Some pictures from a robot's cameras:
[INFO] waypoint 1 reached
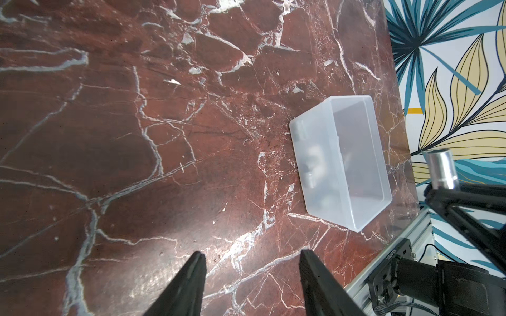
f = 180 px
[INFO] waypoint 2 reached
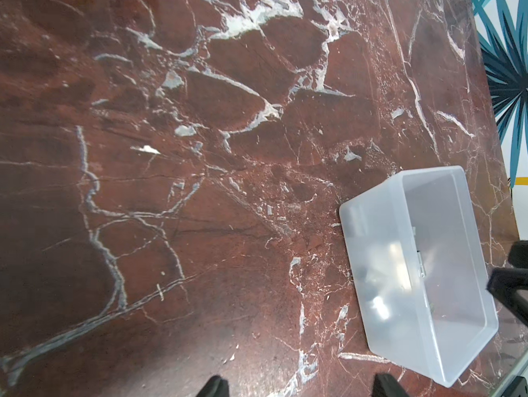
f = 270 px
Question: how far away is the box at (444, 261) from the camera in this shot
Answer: roughly 27.2 cm

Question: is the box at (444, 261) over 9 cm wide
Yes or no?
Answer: yes

